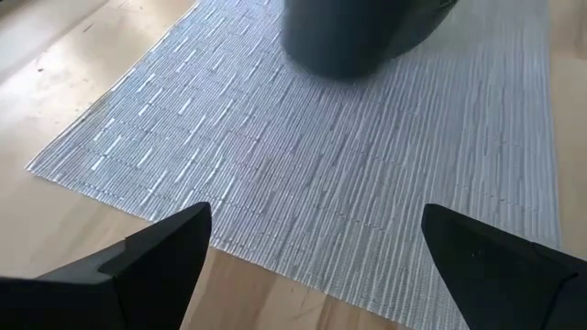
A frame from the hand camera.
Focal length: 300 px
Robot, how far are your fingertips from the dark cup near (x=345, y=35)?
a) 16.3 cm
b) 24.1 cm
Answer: a
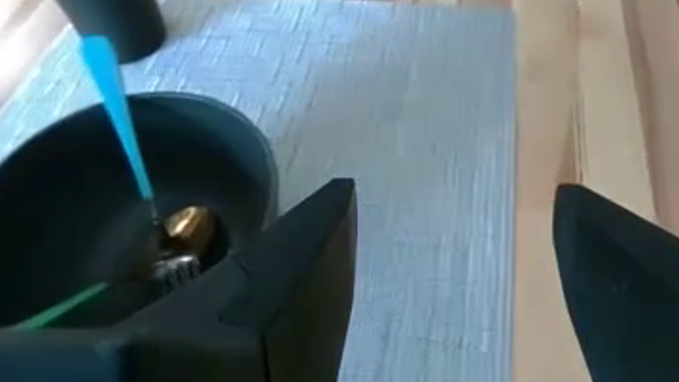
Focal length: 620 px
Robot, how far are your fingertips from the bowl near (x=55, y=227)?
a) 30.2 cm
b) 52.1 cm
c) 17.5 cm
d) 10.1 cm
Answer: a
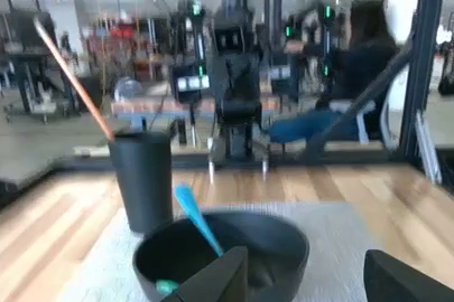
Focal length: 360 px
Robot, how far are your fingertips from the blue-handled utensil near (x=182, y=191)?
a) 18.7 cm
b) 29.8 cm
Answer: b
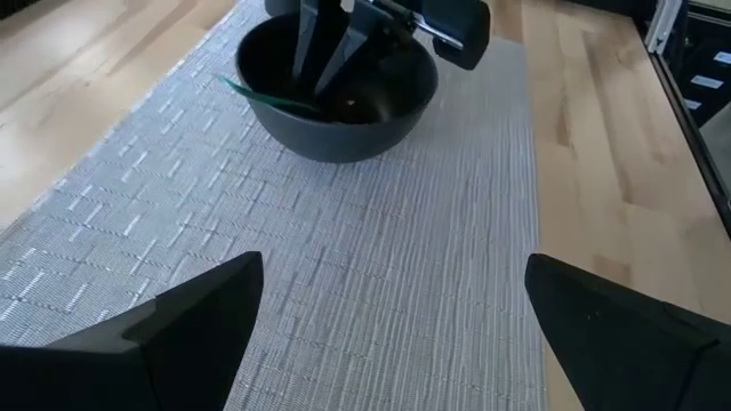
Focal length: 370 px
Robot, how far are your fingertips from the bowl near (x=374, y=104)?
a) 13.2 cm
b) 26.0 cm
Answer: b
